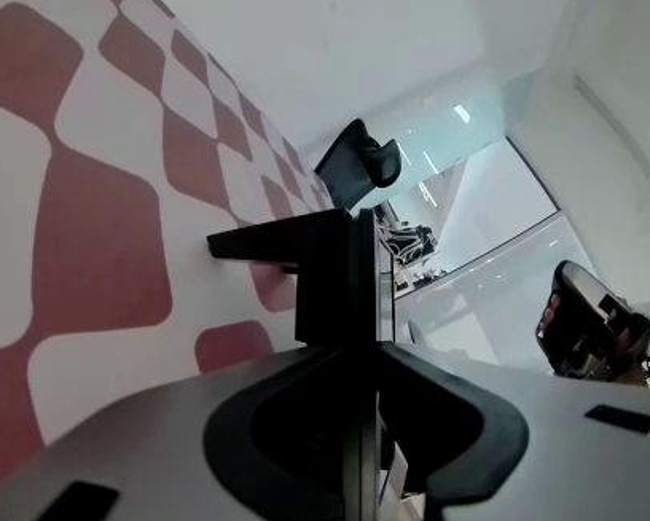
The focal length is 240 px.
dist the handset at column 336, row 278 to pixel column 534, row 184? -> 2.62 m.
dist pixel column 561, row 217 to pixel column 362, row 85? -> 2.08 m.
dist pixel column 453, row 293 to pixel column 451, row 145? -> 1.33 m.
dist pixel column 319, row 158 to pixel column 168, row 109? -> 1.35 m.
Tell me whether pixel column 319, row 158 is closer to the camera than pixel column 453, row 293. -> Yes.
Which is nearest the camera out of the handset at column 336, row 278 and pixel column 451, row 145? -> The handset at column 336, row 278.
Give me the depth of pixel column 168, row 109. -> 0.16 m.
